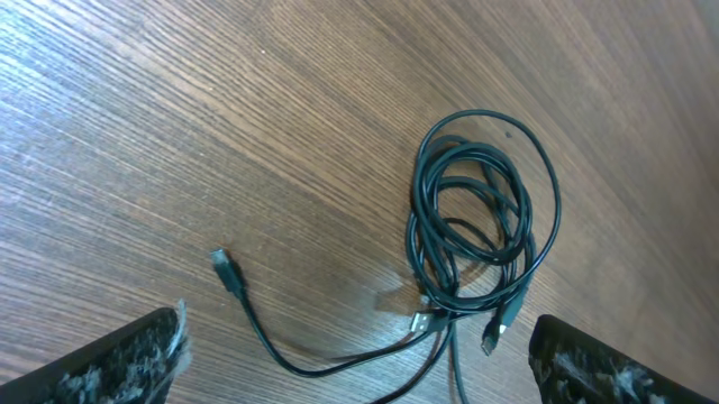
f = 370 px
| fingertips to the small plug connector near <226, 265> along approach axis | 7.8 cm |
| L/R of the small plug connector near <226, 265> w.r.t. gripper | Left |
